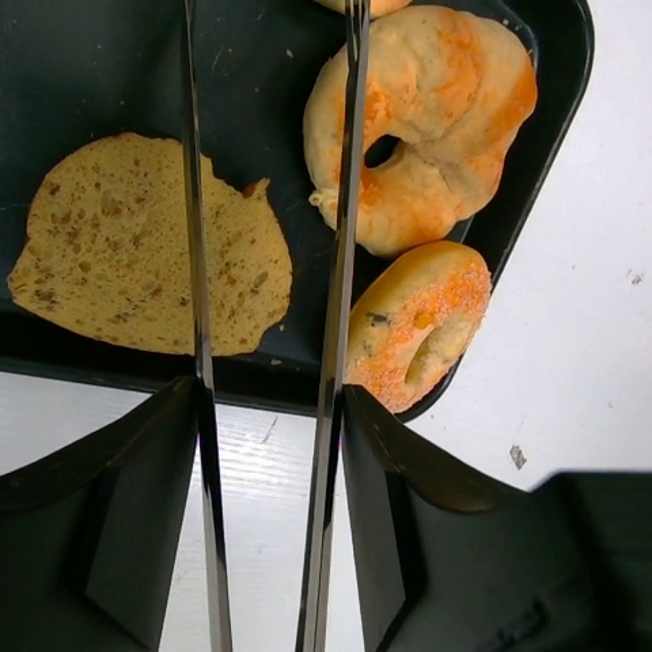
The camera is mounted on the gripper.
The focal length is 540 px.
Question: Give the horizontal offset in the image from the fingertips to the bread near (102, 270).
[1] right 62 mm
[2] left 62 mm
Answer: 2

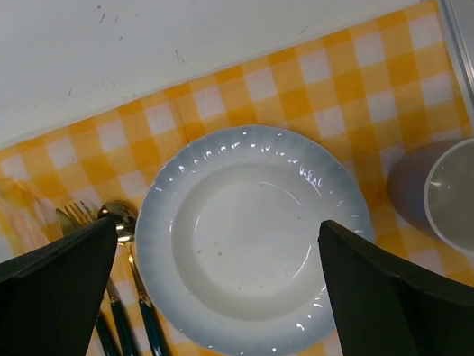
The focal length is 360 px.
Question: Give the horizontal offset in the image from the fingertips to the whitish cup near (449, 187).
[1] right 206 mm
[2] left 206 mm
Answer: 1

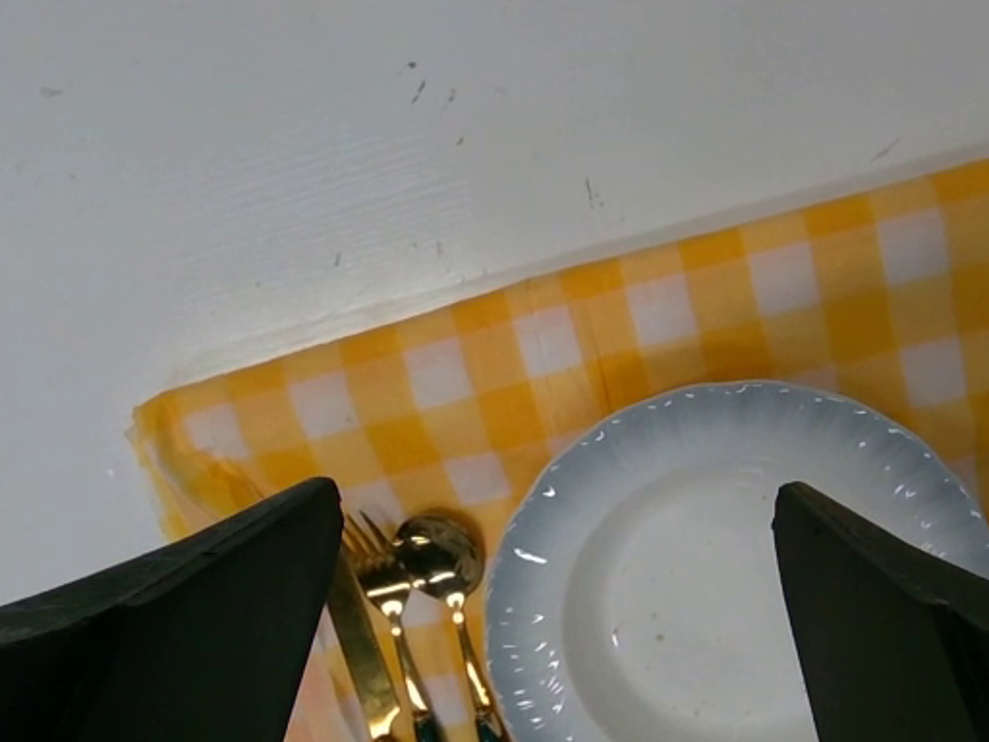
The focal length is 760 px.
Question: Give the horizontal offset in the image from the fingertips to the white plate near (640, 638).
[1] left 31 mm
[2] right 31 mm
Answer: 2

